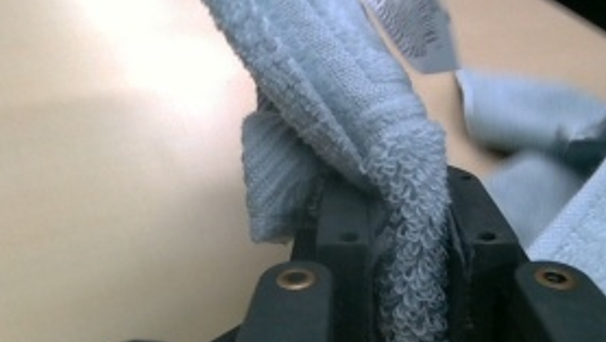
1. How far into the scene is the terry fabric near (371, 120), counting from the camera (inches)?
3.6 in.
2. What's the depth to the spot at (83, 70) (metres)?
0.296 m.
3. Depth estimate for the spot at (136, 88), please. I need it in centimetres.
29.3 cm.
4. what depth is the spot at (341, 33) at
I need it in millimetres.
96 mm.
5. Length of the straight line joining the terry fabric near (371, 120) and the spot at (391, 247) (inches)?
1.0 in.
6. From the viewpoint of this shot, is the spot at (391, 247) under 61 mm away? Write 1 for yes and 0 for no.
0
